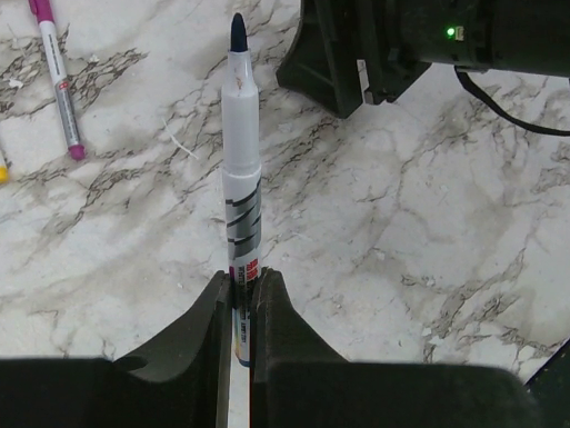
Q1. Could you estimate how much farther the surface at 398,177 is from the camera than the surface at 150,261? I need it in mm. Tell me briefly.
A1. Roughly 63 mm farther from the camera.

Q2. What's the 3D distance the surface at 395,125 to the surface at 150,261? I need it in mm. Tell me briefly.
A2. approx 223 mm

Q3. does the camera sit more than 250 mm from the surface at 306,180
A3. Yes.

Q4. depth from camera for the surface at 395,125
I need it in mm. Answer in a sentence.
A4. I'd estimate 365 mm.

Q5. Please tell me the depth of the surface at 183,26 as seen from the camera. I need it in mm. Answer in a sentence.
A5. I'd say 334 mm.

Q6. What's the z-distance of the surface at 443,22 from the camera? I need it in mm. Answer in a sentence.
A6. It's about 214 mm away.

